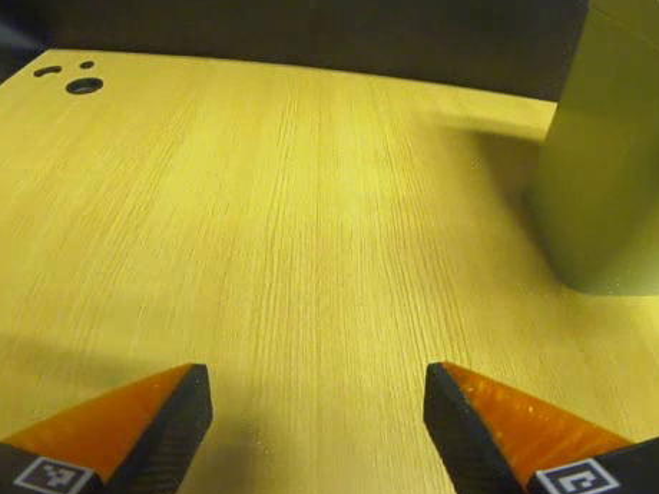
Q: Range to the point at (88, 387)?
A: 255 mm
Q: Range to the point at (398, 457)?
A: 257 mm
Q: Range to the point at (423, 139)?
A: 549 mm
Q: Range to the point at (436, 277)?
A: 377 mm
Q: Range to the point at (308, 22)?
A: 549 mm
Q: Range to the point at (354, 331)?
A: 328 mm
